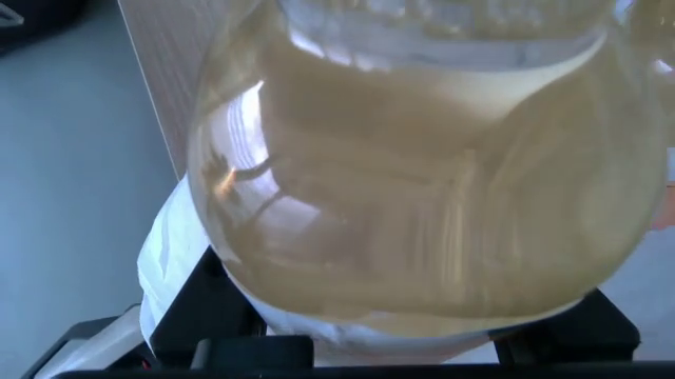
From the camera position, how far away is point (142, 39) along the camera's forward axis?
294 millimetres

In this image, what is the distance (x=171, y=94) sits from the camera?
0.265 m

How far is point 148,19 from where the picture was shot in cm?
30.2
